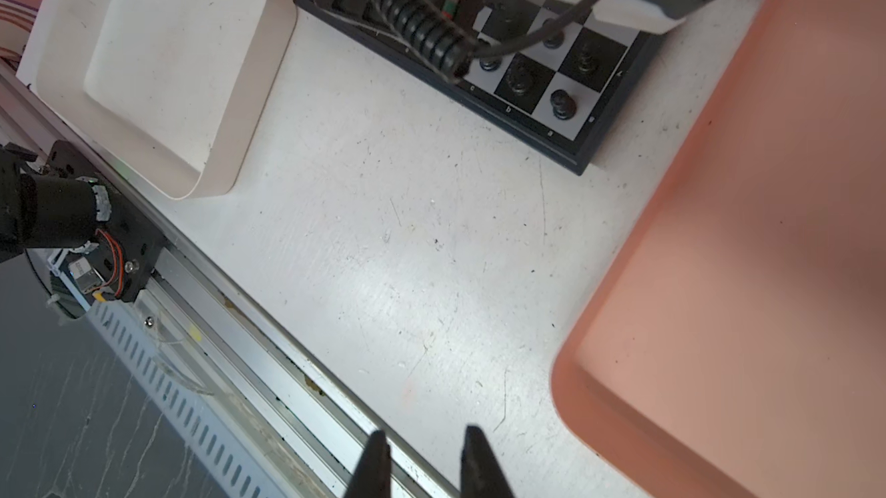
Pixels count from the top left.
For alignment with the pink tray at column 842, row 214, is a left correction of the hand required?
Nope.
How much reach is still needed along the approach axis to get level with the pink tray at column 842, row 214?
~12.5 centimetres.
